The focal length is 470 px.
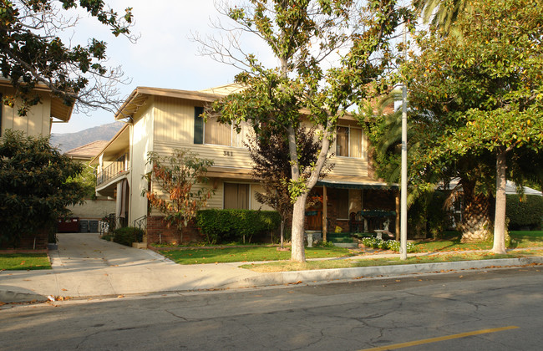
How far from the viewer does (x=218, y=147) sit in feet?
64.5

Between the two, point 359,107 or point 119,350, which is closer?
point 119,350

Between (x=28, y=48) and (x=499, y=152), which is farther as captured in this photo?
(x=499, y=152)

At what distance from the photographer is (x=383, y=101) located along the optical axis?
20.4 meters

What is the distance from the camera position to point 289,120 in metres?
12.9

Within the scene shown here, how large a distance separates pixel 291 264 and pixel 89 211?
27.5 m

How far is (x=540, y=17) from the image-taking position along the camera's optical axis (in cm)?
1473

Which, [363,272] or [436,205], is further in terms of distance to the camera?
[436,205]

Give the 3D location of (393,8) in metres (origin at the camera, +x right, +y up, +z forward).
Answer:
(3.20, 4.38, 12.41)

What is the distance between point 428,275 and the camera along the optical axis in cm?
1265

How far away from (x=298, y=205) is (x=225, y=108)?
327 centimetres

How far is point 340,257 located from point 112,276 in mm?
7305

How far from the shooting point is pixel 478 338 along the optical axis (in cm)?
588

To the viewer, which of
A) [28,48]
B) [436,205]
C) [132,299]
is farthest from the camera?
[436,205]

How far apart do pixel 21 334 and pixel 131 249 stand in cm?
1126

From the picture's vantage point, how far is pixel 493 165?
18.3 metres

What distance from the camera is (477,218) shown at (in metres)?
20.5

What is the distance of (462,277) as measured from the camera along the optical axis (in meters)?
11.9

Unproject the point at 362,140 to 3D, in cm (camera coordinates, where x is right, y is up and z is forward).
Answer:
(443, 170, 2308)

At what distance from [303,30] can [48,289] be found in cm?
903

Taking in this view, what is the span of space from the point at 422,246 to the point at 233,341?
15.3 meters

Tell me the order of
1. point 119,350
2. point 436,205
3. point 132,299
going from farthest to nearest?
1. point 436,205
2. point 132,299
3. point 119,350

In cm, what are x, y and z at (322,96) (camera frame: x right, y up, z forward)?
(132, 203, 1214)
